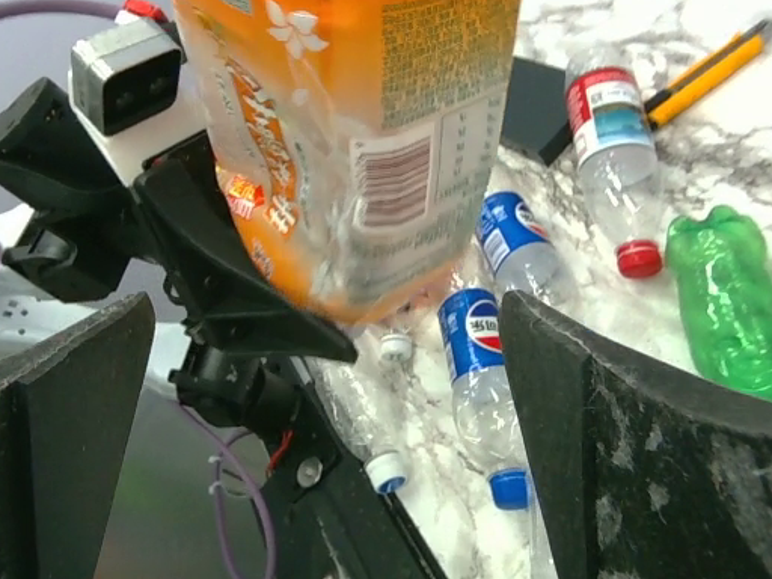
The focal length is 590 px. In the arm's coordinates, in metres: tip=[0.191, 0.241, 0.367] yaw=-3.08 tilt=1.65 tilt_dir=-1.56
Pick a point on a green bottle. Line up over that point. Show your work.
Green bottle: at (742, 341)
Where the gripper would land: below the image
Error right in the image ~ 0.090 m
Error up in the image ~ 0.116 m
Image right, in the arm's axes = (cos(yaw), sin(yaw)) = (cos(-3.08), sin(-3.08)) = (-0.998, -0.062)
Image up, in the arm's axes = (-sin(yaw), cos(yaw)) = (0.062, -0.998)
Move = error right * image right + error up * image up = 0.090 * (-0.998, -0.062) + 0.116 * (0.062, -0.998) = (-0.083, -0.121) m
Target = tip + move = (0.191, 0.241) + (-0.083, -0.121) = (0.108, 0.120) m
Distance to move = sqrt((-0.083)**2 + (-0.121)**2) = 0.147 m
Lined up before the move (within 0.02 m)? 0.147 >= 0.02, so no
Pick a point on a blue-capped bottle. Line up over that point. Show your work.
Blue-capped bottle: at (525, 263)
Where the gripper would land: below the image
Error right in the image ~ -0.024 m
Error up in the image ~ 0.240 m
Image right, in the arm's axes = (cos(yaw), sin(yaw)) = (cos(-3.08), sin(-3.08)) = (-0.998, -0.062)
Image up, in the arm's axes = (-sin(yaw), cos(yaw)) = (0.062, -0.998)
Move = error right * image right + error up * image up = -0.024 * (-0.998, -0.062) + 0.240 * (0.062, -0.998) = (0.039, -0.238) m
Target = tip + move = (0.191, 0.241) + (0.039, -0.238) = (0.230, 0.003) m
Distance to move = sqrt(0.039**2 + (-0.238)**2) = 0.241 m
Lined up before the move (within 0.02 m)? 0.241 >= 0.02, so no
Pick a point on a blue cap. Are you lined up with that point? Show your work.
Blue cap: at (508, 484)
Where the gripper would land: below the image
Error right in the image ~ -0.083 m
Error up in the image ~ 0.076 m
Image right, in the arm's axes = (cos(yaw), sin(yaw)) = (cos(-3.08), sin(-3.08)) = (-0.998, -0.062)
Image up, in the arm's axes = (-sin(yaw), cos(yaw)) = (0.062, -0.998)
Move = error right * image right + error up * image up = -0.083 * (-0.998, -0.062) + 0.076 * (0.062, -0.998) = (0.088, -0.071) m
Target = tip + move = (0.191, 0.241) + (0.088, -0.071) = (0.279, 0.170) m
Distance to move = sqrt(0.088**2 + (-0.071)**2) = 0.113 m
Lined up (within 0.02 m)? 0.113 >= 0.02, so no
